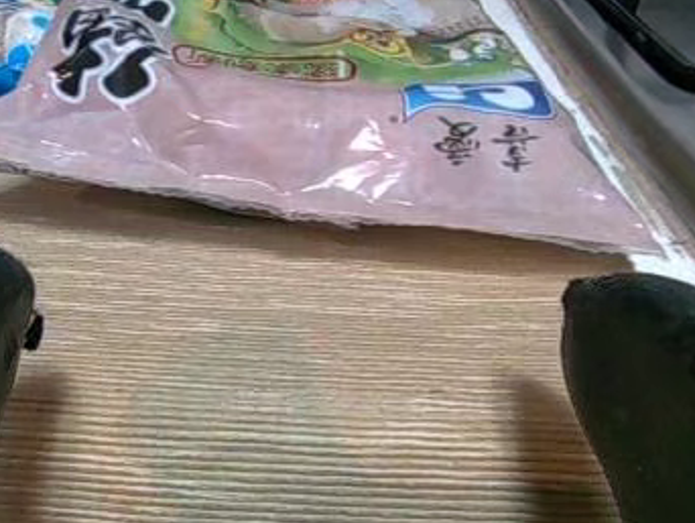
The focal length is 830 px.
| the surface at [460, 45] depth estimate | 0.199 m |
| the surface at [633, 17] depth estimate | 0.270 m |
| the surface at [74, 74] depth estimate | 0.155 m |
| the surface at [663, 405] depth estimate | 0.086 m |
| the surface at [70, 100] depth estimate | 0.153 m |
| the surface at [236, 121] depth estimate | 0.155 m |
